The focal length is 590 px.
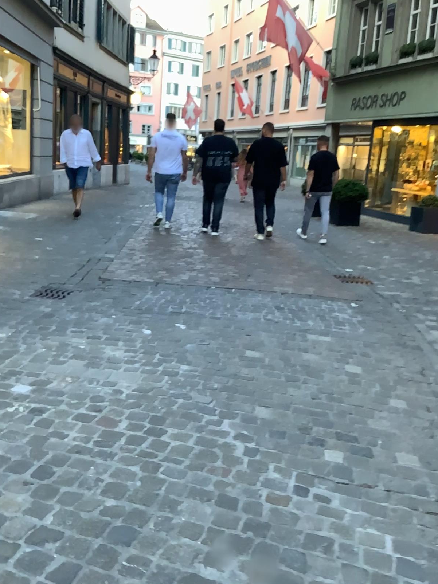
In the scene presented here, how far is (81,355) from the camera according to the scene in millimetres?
3449

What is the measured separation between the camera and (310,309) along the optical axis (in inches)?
194

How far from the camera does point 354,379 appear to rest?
11.4ft

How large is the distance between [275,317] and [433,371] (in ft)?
4.19

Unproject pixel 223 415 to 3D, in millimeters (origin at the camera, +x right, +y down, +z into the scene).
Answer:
(20, 588, 2818)

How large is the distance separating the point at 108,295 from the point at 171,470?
269cm

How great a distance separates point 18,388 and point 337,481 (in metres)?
1.60

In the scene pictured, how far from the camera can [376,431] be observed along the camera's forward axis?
282cm

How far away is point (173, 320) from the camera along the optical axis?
429 cm

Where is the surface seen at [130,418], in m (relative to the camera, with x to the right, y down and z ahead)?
(-0.40, 0.58, 2.70)

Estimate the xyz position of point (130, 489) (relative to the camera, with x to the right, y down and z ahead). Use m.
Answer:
(-0.32, 0.71, 2.15)

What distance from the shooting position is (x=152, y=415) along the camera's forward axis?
2.74 meters

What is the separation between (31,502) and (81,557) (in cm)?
33

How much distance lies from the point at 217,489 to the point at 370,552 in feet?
1.88

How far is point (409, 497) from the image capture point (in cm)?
230

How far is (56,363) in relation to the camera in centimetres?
330

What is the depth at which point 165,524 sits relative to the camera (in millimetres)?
1978
